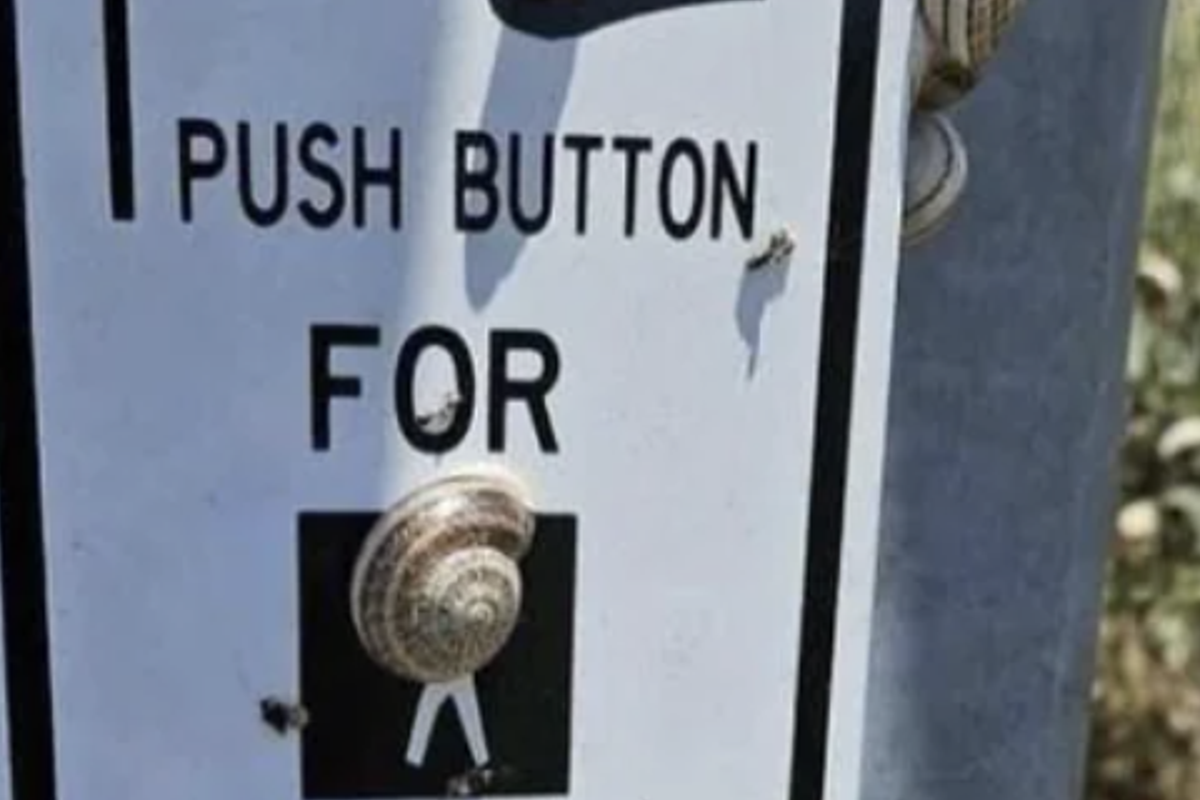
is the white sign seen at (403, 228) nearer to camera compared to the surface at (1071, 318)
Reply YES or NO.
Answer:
YES
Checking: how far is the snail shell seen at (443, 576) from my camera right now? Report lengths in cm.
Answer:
45.2 cm.
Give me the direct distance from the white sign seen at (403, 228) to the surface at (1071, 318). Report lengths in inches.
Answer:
Estimated: 4.6 in.
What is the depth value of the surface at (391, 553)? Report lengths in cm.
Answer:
That's 45.3 cm.
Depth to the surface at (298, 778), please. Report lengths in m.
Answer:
The camera is 0.464 m from the surface at (298, 778).
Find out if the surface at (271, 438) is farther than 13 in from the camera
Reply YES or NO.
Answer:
YES
